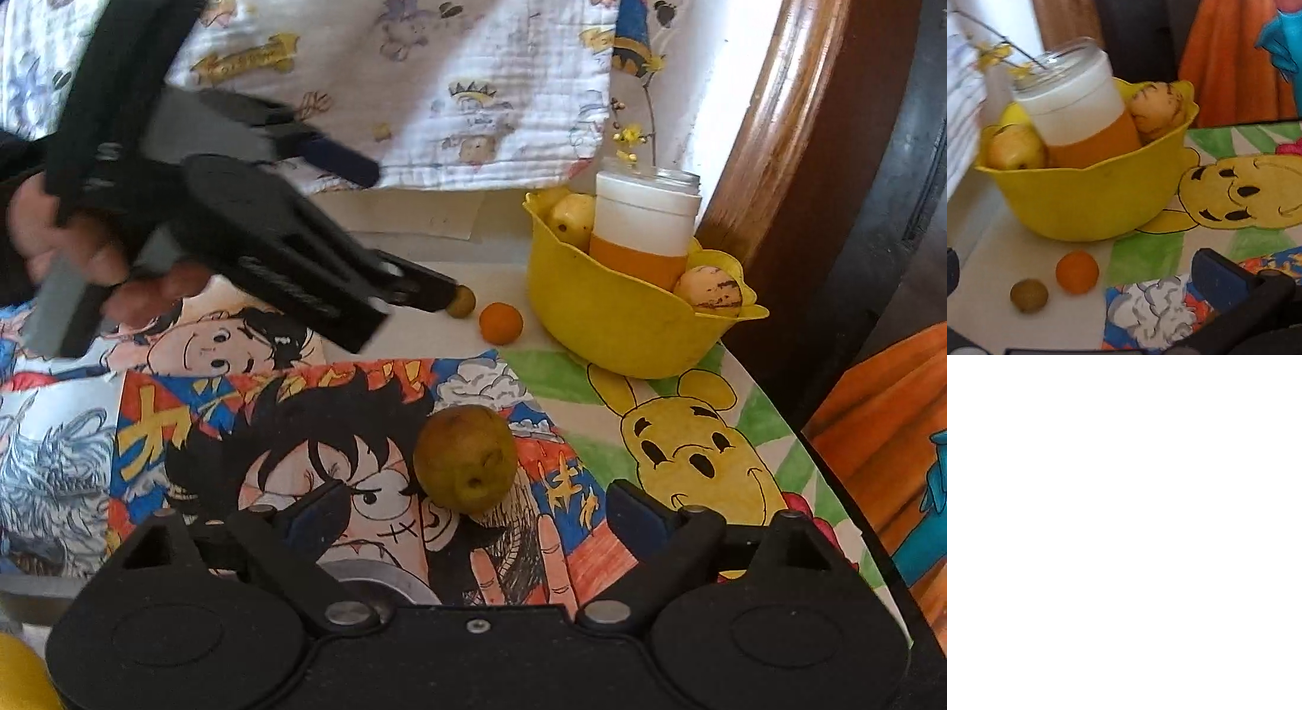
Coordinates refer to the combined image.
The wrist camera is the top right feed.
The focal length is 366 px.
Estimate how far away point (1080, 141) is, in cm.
29.4
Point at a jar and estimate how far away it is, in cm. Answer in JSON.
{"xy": [1072, 107], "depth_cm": 28.0}
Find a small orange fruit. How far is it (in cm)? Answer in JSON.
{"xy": [1077, 272], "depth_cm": 26.9}
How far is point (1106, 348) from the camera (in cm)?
22.0
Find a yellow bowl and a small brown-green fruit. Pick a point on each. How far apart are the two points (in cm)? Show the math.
Yellow bowl: at (1086, 200), depth ≈ 27.3 cm
Small brown-green fruit: at (1028, 295), depth ≈ 26.1 cm
Difference across the image ≈ 8.4 cm
Depth difference = 27.3 - 26.1 = 1.2 cm
Distance = √(difference across the image² + depth difference²) = √(8.4² + 1.2²) = 8.5 cm
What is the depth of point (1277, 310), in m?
0.08
